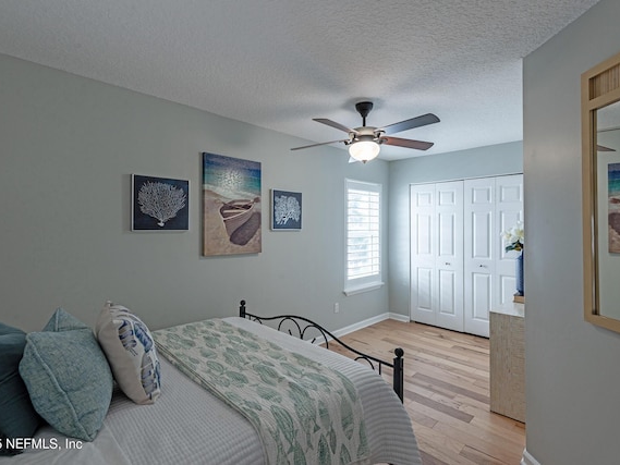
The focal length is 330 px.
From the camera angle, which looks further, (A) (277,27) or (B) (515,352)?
(B) (515,352)

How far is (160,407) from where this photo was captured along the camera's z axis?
4.68ft

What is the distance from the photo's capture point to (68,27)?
5.78ft

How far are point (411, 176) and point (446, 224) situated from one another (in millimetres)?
892

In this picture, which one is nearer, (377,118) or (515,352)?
(515,352)

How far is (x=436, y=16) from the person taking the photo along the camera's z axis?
167cm

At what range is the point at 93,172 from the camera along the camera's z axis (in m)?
2.38

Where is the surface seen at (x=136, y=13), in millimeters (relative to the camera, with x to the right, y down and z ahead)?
(-873, -1105, 1642)

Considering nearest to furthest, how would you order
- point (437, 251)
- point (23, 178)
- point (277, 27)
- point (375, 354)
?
point (277, 27) < point (23, 178) < point (375, 354) < point (437, 251)

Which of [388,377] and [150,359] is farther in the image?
[388,377]

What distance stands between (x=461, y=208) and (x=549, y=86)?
278 cm

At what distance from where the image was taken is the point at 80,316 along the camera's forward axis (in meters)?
2.32

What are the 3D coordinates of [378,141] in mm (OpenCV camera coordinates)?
(583, -775, 2753)

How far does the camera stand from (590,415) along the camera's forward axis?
156 centimetres

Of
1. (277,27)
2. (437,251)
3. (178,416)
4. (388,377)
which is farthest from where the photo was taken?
(437,251)

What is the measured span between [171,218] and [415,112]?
7.82 ft

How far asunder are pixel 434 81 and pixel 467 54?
0.36 m

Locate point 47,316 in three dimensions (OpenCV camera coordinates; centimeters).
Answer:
(-177, 56, 219)

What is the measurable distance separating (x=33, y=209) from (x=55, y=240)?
232 millimetres

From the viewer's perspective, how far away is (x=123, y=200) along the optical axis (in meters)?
2.52

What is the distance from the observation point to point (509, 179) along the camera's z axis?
4053mm

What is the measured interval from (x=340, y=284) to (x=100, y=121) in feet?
10.3

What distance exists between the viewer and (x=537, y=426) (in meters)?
1.91
